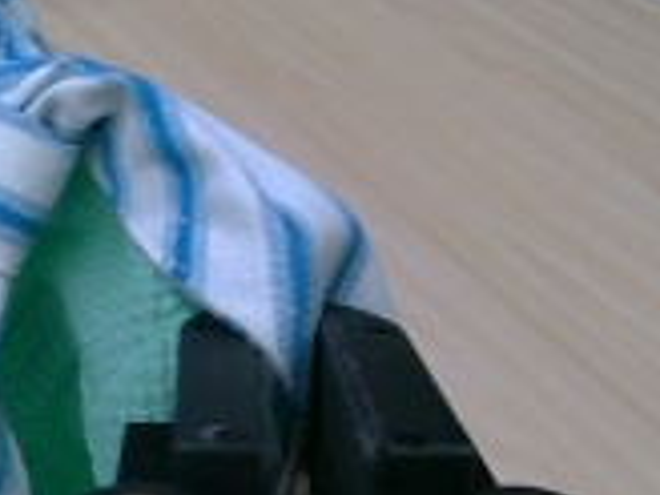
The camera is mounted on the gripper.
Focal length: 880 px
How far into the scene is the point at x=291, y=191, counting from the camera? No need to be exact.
~4 in
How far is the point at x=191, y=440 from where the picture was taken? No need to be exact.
~3 in
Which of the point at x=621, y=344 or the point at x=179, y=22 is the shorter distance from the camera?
The point at x=621, y=344
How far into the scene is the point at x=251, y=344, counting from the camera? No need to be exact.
~4 in
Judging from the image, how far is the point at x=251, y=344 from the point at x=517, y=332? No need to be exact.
~7 in
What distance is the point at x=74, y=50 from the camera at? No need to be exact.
~12 in
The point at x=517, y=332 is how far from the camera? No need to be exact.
~10 in
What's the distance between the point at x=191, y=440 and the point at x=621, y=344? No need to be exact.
~8 in
